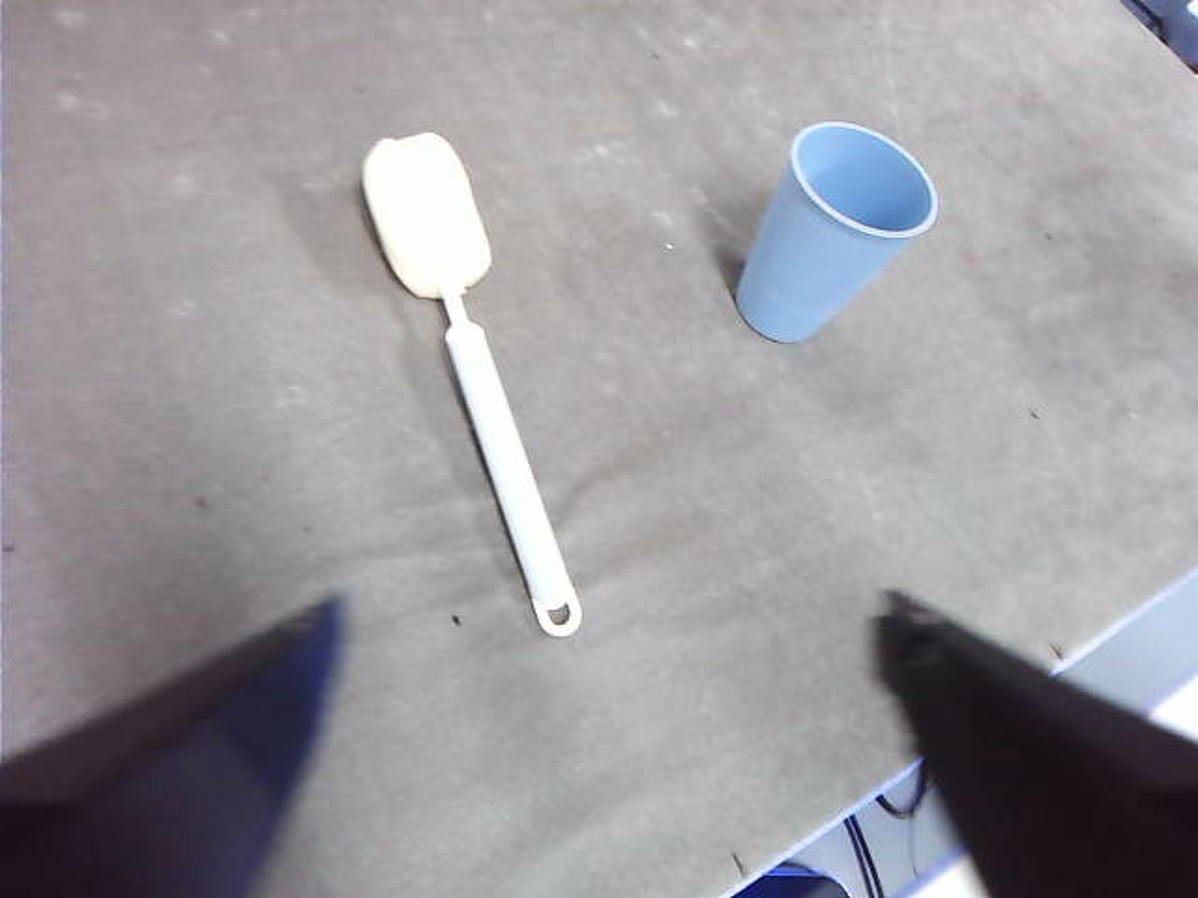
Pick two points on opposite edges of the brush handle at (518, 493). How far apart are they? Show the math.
Physical size ≈ 17.1 cm
Edge pixels: (460, 316), (565, 634)
Size in the image = sqrt((565 - 460)^2 + (634 - 316)^2) = 335 px
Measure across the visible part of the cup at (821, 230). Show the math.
Physical size ≈ 6.9 cm
Edge pixels: (779, 185), (868, 280)
Size in the image = sqrt((868 - 779)^2 + (280 - 185)^2) = 130 px
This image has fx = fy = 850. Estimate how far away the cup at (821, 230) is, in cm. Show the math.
Depth = focal length * physical size / size in the image = 850 * 6.9 / 130 = 45.1 cm
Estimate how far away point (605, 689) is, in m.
0.377
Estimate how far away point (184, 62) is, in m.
0.505
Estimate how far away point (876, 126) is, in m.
0.667
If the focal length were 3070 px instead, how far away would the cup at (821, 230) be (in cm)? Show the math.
Depth = focal length * physical size / size in the image = 3070 * 6.9 / 130 = 162.9 cm
